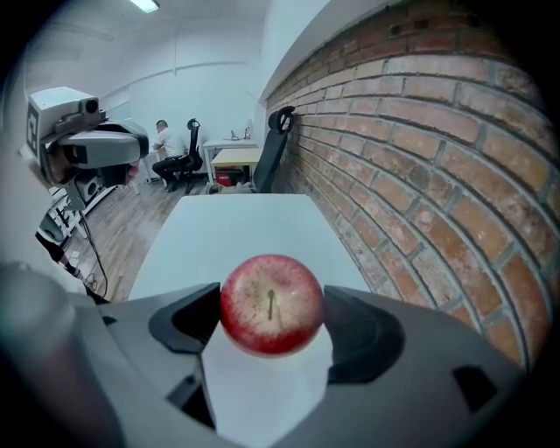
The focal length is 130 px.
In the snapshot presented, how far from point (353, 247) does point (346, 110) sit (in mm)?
440

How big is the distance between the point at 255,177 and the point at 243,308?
1.117 m

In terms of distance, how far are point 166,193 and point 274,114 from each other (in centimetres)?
212.1

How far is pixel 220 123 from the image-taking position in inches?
73.35

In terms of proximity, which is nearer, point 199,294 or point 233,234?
point 199,294

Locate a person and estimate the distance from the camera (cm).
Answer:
(167, 150), 152.3 cm

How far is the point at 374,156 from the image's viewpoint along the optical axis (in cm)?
26.7

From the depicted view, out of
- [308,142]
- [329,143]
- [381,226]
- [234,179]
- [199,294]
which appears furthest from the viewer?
[234,179]

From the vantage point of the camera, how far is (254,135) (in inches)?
81.67

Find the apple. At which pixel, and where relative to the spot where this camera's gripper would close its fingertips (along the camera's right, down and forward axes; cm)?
(272, 304), offset (0.6, -0.7, -3.8)

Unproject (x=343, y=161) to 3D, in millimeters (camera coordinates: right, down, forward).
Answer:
(225, -204, 383)

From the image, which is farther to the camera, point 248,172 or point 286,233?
point 248,172

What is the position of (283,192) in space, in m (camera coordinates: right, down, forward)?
(0.067, -0.265, 1.092)

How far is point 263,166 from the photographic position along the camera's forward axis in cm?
87.4

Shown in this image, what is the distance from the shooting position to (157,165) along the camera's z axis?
4.931 feet

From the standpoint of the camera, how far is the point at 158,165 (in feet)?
4.955

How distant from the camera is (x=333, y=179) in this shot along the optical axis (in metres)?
0.444

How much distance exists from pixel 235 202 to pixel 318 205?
0.355 m

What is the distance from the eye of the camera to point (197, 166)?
1800 millimetres
